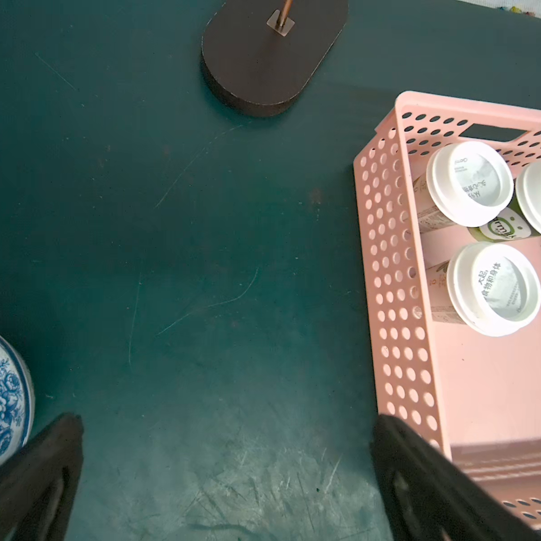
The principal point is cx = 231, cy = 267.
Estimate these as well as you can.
Taking the camera as the origin, where is the yogurt cup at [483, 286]? Express it as x, y, z in centimetres along x right, y down, z forward. (20.8, 1.9, 24.6)
